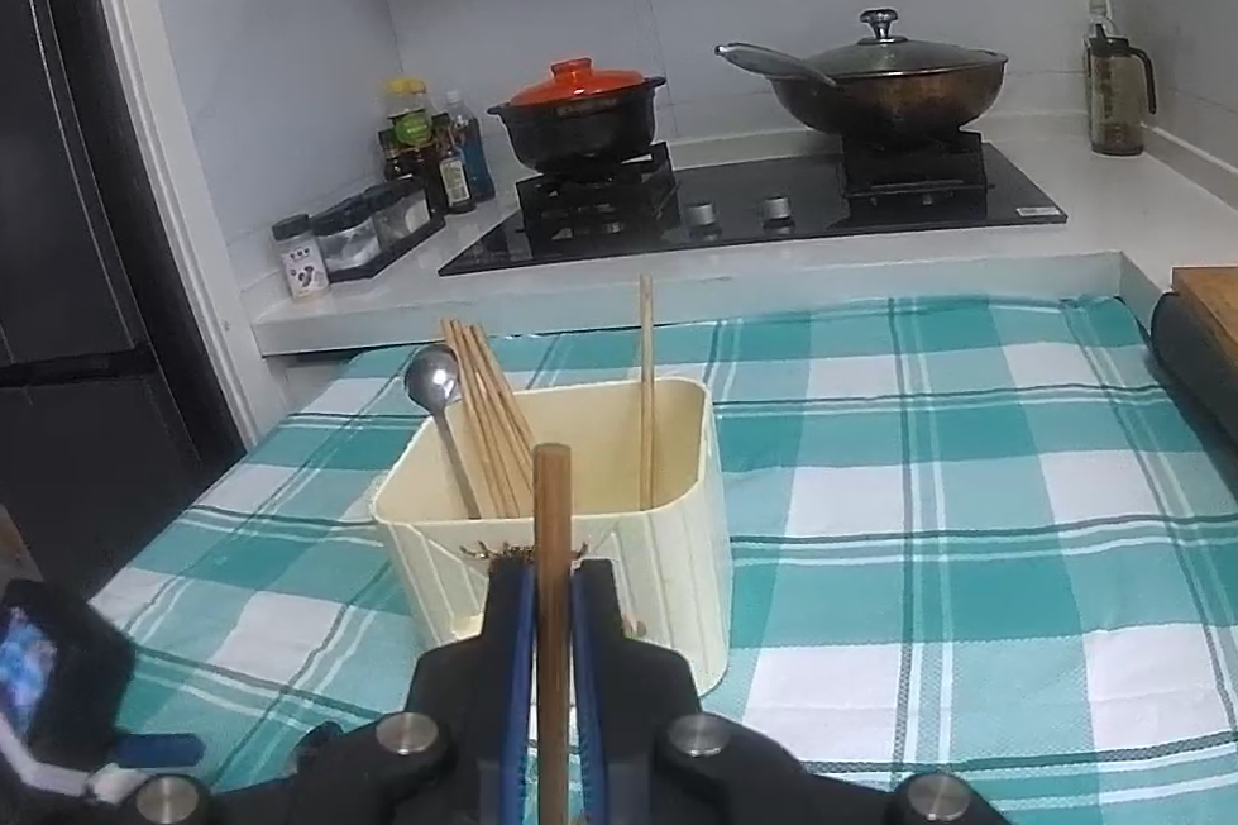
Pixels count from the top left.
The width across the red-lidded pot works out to 212 millimetres.
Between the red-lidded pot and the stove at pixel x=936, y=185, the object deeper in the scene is the red-lidded pot.
